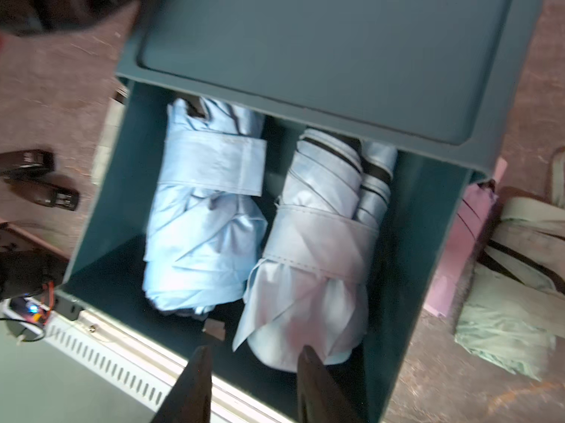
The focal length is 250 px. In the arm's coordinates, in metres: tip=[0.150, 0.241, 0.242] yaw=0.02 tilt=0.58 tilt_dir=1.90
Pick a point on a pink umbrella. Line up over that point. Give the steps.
Pink umbrella: pixel (467, 228)
Where the gripper would land: (265, 332)
Offset right in the picture ≈ 0.189 m
Offset up in the picture ≈ 0.057 m
Picture right, in the arm's axes = (cos(yaw), sin(yaw)) = (cos(0.02), sin(0.02)) = (1.000, 0.020)
Picture up, in the arm's axes = (-sin(yaw), cos(yaw)) = (-0.020, 1.000)
Move = offset right × picture right + offset up × picture up = 0.189 × (1.000, 0.020) + 0.057 × (-0.020, 1.000) = (0.188, 0.061) m
Goal = tip + move = (0.150, 0.241) + (0.188, 0.061) = (0.338, 0.302) m
Length of the move = √(0.188² + 0.061²) = 0.198 m
Lined up before moving (within 0.02 m)? 0.198 ≥ 0.02, so no
